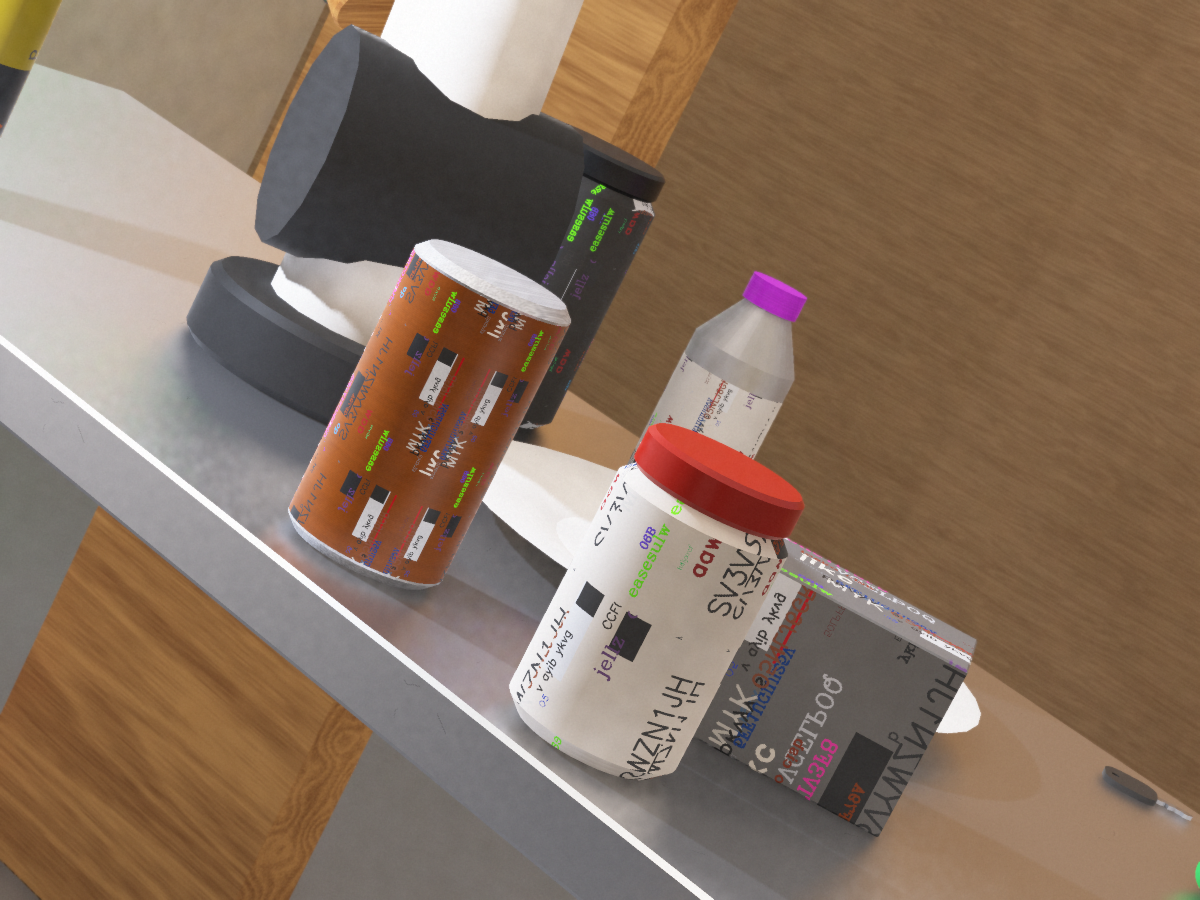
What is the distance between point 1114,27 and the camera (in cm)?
454.2

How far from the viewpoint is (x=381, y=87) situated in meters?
1.23

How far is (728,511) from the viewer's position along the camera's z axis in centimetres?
93.7

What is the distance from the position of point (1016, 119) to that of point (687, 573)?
378.6cm

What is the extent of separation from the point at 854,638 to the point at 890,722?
34mm

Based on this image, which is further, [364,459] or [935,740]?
[935,740]

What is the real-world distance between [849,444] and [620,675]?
3809 mm

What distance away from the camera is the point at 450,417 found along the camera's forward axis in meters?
1.03

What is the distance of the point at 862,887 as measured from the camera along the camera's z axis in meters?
0.98

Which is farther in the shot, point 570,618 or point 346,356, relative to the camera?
point 346,356

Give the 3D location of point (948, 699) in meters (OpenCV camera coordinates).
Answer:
(0.130, 0.093, 1.031)

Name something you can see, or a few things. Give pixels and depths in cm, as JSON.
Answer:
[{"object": "key", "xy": [1138, 790], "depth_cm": 131.2}]

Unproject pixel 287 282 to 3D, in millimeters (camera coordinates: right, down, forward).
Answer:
(-144, -77, 1271)

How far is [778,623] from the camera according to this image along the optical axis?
3.414ft

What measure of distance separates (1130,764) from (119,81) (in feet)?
7.08

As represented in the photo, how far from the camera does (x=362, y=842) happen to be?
135.68 inches

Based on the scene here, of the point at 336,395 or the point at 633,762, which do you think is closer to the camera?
the point at 633,762

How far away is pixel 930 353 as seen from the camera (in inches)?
183.75
